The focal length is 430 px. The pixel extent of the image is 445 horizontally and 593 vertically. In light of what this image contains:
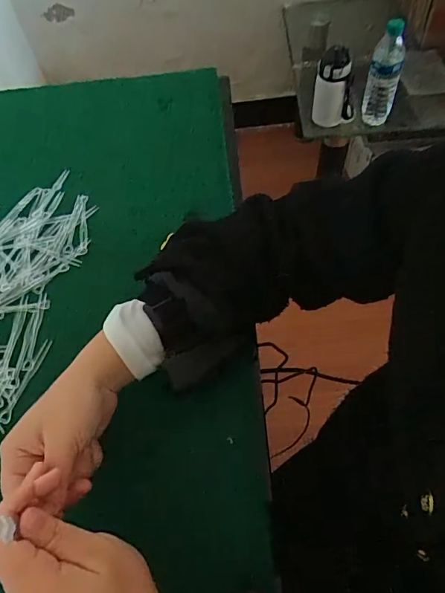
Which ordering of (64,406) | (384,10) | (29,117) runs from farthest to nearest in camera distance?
(384,10)
(29,117)
(64,406)

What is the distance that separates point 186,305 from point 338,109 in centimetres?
82.4

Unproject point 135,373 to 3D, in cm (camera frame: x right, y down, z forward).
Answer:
(-7.5, 6.6, 37.1)

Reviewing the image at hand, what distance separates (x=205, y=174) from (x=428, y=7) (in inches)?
28.26

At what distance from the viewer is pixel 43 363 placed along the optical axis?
1.399 ft

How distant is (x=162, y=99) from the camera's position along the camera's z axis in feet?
2.298

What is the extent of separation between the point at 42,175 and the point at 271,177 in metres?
0.965

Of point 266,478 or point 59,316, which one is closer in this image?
point 59,316

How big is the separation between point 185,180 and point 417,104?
1.938ft

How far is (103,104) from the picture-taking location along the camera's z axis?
70.4cm

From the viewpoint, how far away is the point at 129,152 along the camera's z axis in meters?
0.822

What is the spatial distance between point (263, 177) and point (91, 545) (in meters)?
1.481

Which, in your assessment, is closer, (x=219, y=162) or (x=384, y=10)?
(x=219, y=162)

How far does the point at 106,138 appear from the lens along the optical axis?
78.1 centimetres

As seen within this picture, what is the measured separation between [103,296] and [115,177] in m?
0.478

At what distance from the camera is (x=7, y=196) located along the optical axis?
84.6cm

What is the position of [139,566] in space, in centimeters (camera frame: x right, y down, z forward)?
(-5.3, 17.2, 27.7)

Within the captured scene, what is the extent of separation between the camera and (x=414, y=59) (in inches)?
45.05

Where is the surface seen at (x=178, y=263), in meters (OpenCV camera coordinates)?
(-0.038, -0.029, 0.375)

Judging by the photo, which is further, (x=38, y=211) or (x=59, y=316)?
(x=38, y=211)

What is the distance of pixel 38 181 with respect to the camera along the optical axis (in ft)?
2.754

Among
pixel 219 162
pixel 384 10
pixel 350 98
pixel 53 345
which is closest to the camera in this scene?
pixel 53 345

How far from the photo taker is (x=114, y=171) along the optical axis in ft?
2.825
